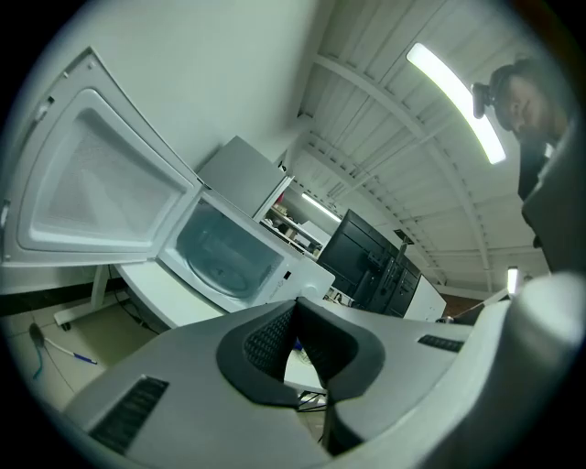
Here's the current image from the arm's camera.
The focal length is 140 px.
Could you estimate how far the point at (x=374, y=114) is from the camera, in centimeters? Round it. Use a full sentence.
Relative to the camera, the point at (x=374, y=114) sits at a depth of 128 cm.
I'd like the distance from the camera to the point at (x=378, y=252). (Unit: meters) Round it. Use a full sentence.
Measured from the camera, the point at (x=378, y=252) is 1.23 m away.
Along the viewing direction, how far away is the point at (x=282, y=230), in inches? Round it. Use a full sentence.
The point at (x=282, y=230) appears at a camera distance of 148 in.
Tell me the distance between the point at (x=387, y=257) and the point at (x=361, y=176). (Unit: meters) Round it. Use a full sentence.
The direct distance between the point at (x=387, y=257) and the point at (x=361, y=176) works out to 1.82 m.
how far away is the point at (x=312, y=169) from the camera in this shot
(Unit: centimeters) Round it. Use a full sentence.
Seen from the camera, the point at (x=312, y=169) lies at a depth of 294 cm.
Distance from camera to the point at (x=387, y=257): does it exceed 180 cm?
no
